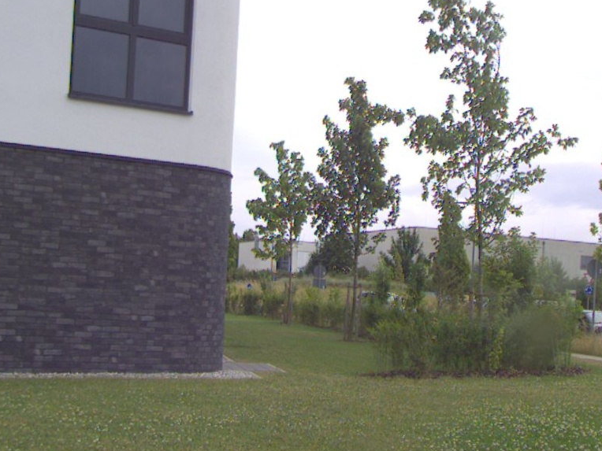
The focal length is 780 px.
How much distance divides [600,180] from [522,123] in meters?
12.1

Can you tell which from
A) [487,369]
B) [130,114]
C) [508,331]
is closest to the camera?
[130,114]

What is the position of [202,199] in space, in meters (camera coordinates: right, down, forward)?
(-1.43, -0.36, 11.26)

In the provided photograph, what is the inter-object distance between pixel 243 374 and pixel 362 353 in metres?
4.38

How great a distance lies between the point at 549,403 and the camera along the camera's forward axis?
865 centimetres

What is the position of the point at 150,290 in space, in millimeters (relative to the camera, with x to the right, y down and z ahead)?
(-2121, 880, 10851)

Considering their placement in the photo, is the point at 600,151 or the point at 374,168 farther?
the point at 600,151

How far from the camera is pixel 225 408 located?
7727 millimetres

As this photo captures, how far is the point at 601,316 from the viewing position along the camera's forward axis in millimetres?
23617

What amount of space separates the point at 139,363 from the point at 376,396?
3655 millimetres

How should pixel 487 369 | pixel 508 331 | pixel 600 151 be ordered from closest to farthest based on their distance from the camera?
pixel 487 369
pixel 508 331
pixel 600 151

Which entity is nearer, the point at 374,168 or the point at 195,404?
the point at 195,404

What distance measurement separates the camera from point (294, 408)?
7865 millimetres

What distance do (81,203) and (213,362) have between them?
9.51 feet

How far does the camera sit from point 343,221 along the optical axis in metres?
20.1

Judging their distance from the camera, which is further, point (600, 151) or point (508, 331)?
point (600, 151)

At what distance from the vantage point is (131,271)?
35.3 feet

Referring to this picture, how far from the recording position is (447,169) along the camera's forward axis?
537 inches

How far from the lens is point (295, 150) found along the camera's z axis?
92.0ft

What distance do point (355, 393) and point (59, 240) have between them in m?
4.44

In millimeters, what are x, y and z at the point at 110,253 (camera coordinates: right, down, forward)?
(-2616, 365, 10593)

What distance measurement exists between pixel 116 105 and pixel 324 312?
16893mm

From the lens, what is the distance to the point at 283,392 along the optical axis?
29.4 ft
